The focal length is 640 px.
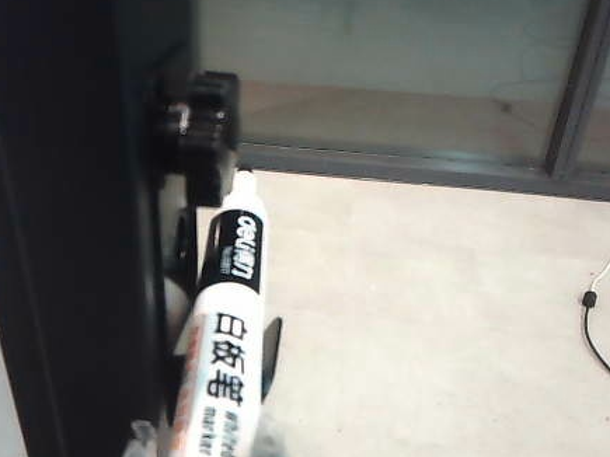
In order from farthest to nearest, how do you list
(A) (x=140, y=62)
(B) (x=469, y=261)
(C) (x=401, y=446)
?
(B) (x=469, y=261), (C) (x=401, y=446), (A) (x=140, y=62)

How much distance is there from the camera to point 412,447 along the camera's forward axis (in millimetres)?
1156

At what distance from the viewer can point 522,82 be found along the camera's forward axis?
68.06 inches

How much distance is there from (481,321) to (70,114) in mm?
1442

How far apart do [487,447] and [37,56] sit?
3.990 ft

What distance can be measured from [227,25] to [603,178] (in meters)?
1.144

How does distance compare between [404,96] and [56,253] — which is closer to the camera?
[56,253]

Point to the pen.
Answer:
(218, 380)

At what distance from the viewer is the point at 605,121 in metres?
1.779

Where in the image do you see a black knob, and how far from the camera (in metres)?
(204,118), 0.095 metres

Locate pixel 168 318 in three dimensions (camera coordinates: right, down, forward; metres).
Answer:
(-0.025, 0.016, 0.115)

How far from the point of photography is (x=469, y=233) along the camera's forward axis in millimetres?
1747

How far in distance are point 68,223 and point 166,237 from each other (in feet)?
0.055

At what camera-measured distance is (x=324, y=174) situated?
1.937 meters

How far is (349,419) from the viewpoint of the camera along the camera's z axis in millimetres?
1192

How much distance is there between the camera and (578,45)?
1659mm

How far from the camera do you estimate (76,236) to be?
0.097 meters

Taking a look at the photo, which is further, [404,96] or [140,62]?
[404,96]

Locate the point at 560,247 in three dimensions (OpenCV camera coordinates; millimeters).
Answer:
(663, 48, 1723)
